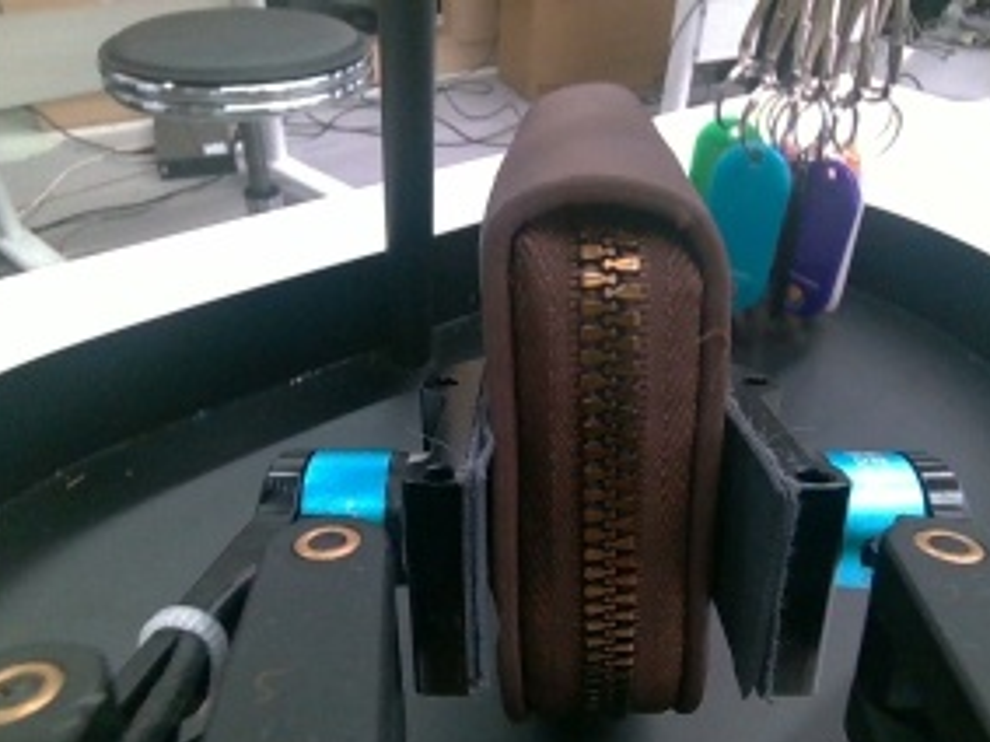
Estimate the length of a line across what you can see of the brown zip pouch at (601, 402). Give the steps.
Real size ≈ 2.6 cm
Endpoints: (488, 402), (725, 402)
Size in pixels = 725 - 488 = 237 px
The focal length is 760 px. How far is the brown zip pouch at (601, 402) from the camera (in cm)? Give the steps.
Depth = focal length · real size / size in pixels = 760 · 2.6 / 237 = 8.3 cm
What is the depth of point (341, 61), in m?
0.897
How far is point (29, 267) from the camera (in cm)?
136.5
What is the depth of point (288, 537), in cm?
7.2
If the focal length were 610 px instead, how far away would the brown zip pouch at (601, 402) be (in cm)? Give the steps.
Depth = focal length · real size / size in pixels = 610 · 2.6 / 237 = 6.7 cm
